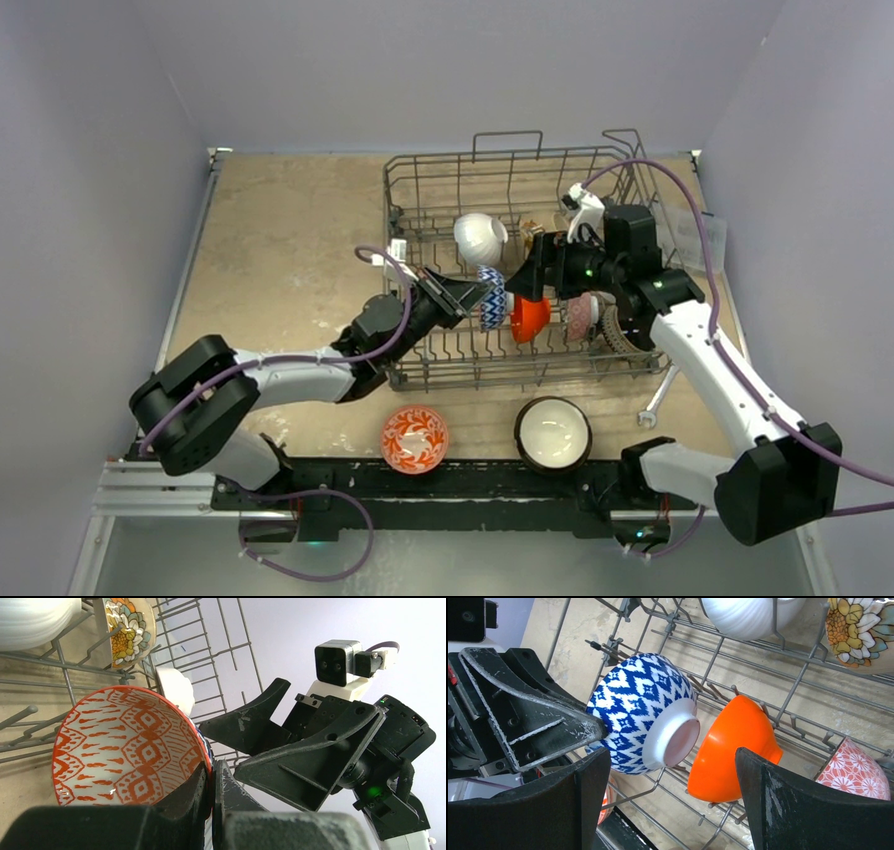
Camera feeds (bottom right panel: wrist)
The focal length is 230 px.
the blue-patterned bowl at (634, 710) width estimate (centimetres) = 8.6
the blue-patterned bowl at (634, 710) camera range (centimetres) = 16.2
